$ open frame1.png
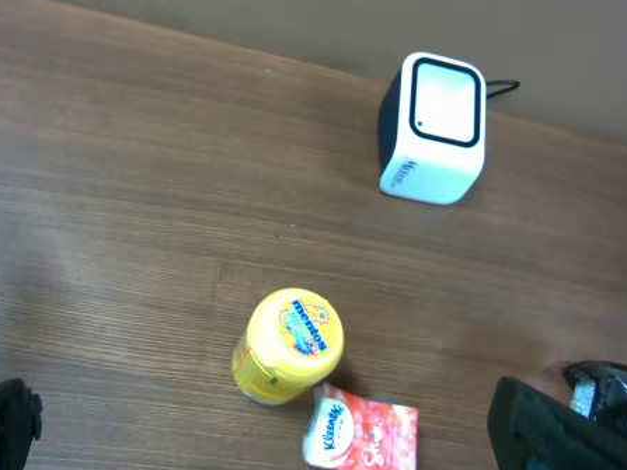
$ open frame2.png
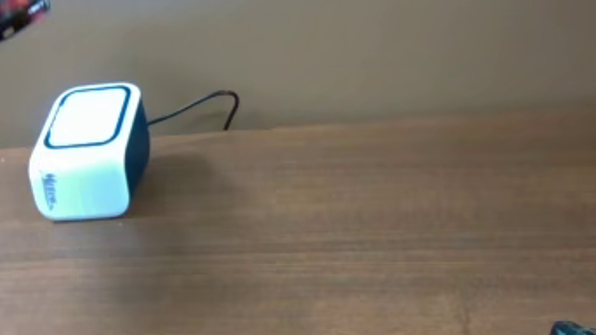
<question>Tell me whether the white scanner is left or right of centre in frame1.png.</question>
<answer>right</answer>
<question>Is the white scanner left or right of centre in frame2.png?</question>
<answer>left</answer>
